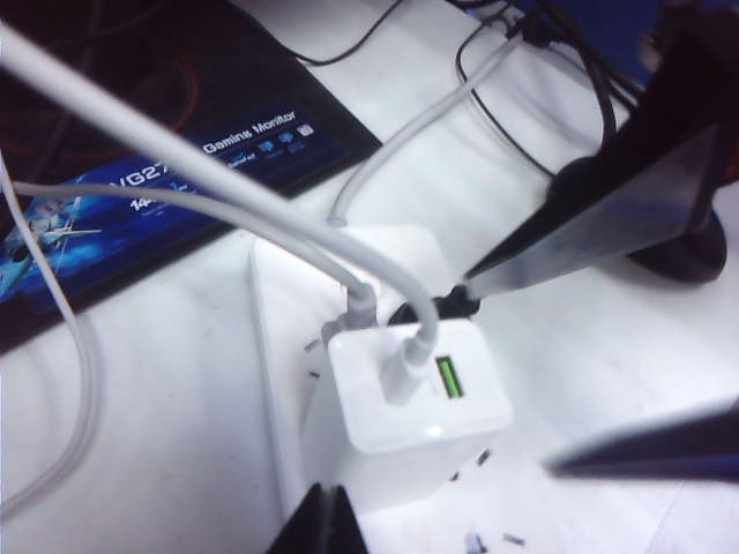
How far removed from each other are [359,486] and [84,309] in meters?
0.152

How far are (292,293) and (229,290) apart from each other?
0.040m

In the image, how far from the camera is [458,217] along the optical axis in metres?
0.310

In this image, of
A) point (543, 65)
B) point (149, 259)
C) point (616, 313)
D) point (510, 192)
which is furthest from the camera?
point (543, 65)

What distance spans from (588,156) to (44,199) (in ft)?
1.036

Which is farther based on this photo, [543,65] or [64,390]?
[543,65]

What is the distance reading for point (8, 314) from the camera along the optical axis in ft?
0.683

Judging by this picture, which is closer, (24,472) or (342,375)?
(342,375)

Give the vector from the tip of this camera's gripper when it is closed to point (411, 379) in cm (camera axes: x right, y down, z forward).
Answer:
(1.7, -1.5, 2.6)

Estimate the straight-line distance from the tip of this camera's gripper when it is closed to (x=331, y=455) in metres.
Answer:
0.046

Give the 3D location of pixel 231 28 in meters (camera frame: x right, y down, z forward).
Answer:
(-0.100, -0.170, 0.357)

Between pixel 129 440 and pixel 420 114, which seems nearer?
pixel 129 440

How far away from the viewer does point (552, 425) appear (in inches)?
9.38

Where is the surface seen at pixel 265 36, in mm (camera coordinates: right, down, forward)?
(-78, -166, 361)

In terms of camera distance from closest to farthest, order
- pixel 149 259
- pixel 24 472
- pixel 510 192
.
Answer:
pixel 24 472 < pixel 149 259 < pixel 510 192

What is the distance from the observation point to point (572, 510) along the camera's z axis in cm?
21.9

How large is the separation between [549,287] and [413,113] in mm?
156

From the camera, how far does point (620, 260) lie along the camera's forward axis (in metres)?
0.313

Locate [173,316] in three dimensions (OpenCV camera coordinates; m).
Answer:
(-0.091, 0.017, 0.233)

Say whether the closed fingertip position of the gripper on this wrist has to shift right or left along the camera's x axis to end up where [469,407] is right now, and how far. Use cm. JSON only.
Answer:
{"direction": "right", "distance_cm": 3.2}

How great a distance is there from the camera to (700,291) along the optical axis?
310mm

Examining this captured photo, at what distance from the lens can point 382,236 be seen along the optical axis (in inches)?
9.96

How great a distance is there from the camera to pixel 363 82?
0.370 metres

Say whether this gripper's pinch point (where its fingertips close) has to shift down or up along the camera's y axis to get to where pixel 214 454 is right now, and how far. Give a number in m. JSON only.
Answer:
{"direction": "down", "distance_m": 0.030}

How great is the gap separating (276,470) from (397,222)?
0.151 metres

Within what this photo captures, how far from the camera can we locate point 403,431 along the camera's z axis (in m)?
0.124

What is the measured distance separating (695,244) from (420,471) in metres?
0.235
